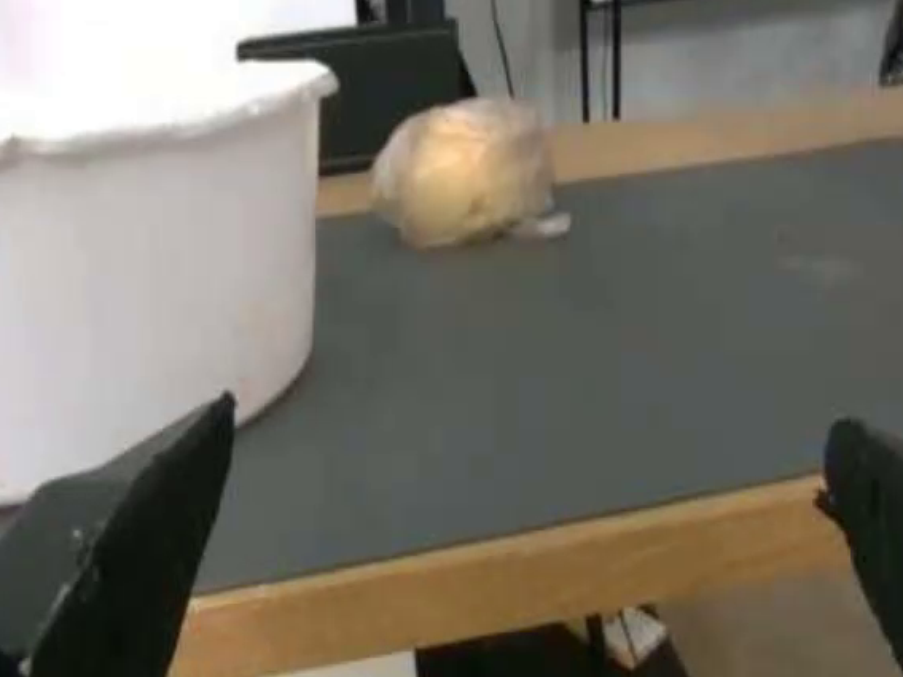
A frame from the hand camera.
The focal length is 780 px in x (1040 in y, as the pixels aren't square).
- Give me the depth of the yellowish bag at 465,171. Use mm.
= 467
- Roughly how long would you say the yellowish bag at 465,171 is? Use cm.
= 11.8
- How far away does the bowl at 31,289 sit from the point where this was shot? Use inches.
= 9.6
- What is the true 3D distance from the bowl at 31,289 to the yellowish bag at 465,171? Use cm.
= 27.6
